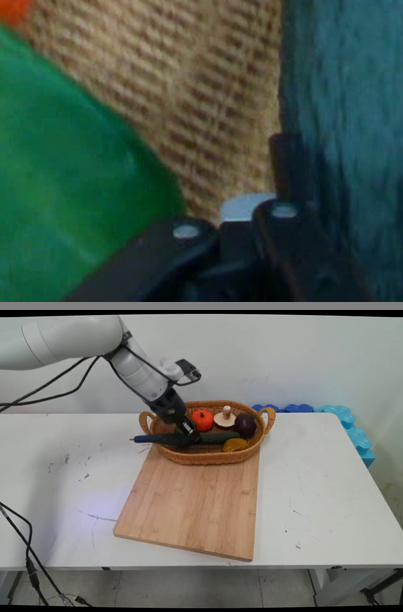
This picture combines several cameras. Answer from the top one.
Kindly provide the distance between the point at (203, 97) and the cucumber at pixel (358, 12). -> Looks like 0.098 m.
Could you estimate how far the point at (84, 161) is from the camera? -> About 0.220 m from the camera.
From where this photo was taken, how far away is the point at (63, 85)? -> Somewhere near 0.222 m.
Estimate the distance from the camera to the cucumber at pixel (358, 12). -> 0.192 m.
